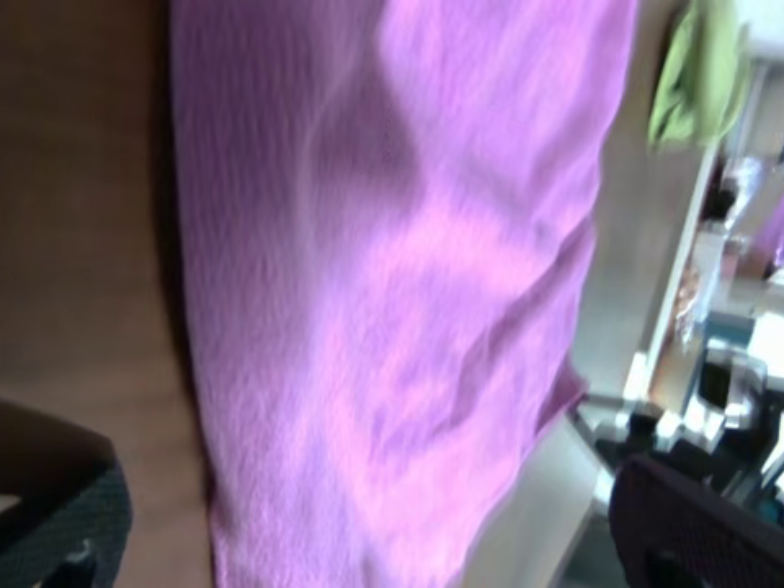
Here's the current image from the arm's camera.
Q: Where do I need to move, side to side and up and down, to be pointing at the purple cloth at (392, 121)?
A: right: 8 mm; up: 55 mm
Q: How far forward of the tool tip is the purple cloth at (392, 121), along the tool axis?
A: 52 mm
